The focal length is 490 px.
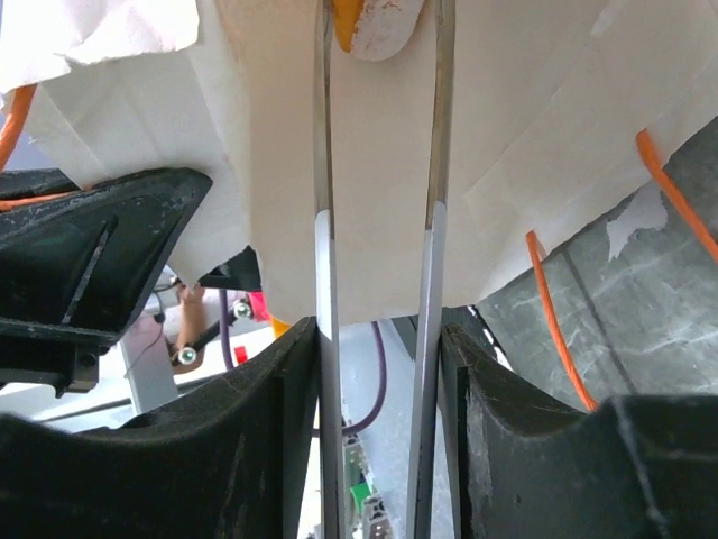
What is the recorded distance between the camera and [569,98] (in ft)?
0.60

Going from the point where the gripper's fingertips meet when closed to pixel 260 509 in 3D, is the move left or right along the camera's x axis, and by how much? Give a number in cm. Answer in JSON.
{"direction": "left", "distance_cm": 2.4}

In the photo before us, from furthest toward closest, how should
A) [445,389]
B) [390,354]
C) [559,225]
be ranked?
1. [390,354]
2. [559,225]
3. [445,389]

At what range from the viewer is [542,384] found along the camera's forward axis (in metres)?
0.24

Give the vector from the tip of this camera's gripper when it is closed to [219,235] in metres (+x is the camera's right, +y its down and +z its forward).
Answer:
(-0.067, -0.033, 0.066)

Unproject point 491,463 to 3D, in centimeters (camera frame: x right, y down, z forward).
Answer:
(1.7, 2.5, 6.2)

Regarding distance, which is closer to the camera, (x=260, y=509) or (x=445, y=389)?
(x=260, y=509)

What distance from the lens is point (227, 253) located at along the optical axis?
0.23 m

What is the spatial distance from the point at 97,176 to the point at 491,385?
0.15 metres

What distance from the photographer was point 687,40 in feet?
0.44

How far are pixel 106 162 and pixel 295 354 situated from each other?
10.8 centimetres

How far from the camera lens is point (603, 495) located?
0.114 ft

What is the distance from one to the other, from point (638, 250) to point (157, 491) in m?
0.17

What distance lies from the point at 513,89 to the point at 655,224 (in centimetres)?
9.1

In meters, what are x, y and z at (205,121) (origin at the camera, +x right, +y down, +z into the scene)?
(-0.052, -0.050, 0.170)

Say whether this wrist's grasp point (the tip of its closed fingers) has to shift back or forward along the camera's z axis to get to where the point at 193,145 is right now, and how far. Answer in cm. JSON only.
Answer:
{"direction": "forward", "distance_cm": 2.8}

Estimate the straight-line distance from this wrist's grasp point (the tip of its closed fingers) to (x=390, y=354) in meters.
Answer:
0.34

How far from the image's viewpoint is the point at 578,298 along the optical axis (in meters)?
0.20

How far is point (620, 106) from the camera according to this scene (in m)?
0.16

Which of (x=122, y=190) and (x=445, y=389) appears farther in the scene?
(x=122, y=190)

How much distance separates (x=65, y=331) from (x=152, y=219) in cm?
5.6

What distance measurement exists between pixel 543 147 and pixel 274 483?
0.17 m

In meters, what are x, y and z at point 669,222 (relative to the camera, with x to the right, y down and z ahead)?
(0.103, -0.015, 0.152)

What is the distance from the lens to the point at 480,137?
0.791ft

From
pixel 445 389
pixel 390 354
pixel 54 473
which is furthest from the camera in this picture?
pixel 390 354

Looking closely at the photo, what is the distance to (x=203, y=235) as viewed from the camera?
0.695ft

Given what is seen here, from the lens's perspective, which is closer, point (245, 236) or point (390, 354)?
point (245, 236)
